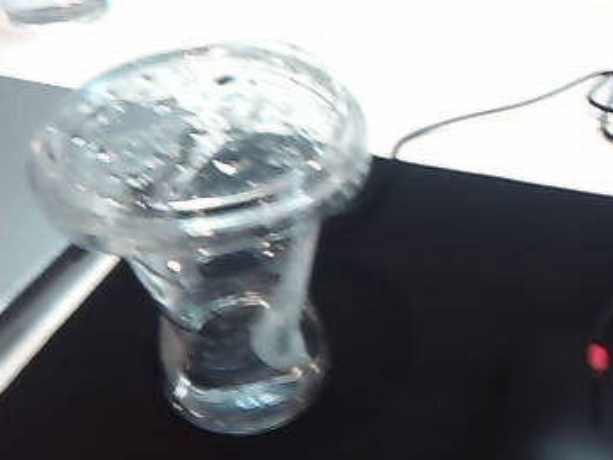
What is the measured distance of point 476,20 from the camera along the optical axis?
20.65 inches

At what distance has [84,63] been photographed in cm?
51.1

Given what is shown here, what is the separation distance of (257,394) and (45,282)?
0.390 ft

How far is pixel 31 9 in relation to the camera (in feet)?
1.76

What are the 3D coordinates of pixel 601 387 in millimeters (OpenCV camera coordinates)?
(93, 50, 246)

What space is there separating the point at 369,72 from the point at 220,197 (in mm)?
290

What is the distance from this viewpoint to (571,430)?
0.756 feet

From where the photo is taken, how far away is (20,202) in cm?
37.1

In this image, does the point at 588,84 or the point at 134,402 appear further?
the point at 588,84

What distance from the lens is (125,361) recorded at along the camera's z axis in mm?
311

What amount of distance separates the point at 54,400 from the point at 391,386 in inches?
4.64

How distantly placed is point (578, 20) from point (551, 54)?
0.172 ft

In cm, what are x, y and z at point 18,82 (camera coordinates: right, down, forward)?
(-14.9, -7.7, 45.4)

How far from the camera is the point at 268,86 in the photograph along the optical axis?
0.24m

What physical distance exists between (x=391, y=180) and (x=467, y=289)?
8.2 cm

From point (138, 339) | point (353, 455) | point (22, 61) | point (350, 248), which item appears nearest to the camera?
point (353, 455)

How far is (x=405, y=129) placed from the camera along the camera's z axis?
0.43 metres

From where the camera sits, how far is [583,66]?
0.47 metres

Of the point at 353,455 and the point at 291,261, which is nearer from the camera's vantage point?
the point at 291,261

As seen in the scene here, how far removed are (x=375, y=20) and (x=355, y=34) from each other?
24mm

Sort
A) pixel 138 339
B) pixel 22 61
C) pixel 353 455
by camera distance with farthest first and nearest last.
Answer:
1. pixel 22 61
2. pixel 138 339
3. pixel 353 455

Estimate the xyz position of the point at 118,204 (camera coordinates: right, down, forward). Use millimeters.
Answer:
(-46, -6, 210)

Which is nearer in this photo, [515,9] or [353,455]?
[353,455]
